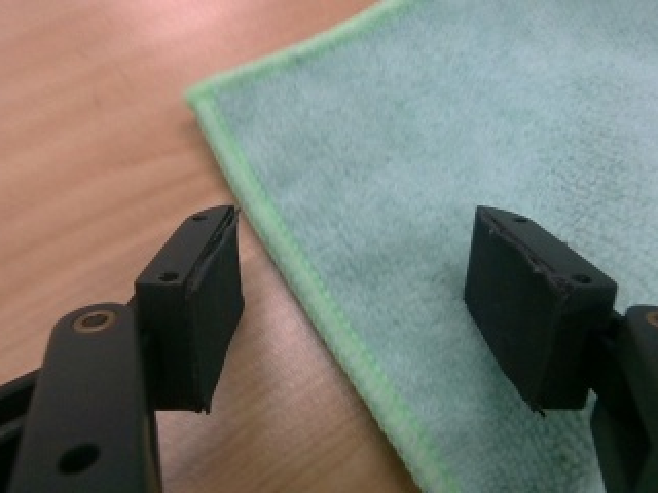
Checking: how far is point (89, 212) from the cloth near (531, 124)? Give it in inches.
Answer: 4.8 in
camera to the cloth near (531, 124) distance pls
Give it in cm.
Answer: 12.0 cm
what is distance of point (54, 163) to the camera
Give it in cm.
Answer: 12.8 cm
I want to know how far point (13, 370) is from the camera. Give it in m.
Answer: 0.105 m
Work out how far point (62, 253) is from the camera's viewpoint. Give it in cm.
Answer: 11.7 cm
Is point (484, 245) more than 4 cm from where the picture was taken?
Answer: yes
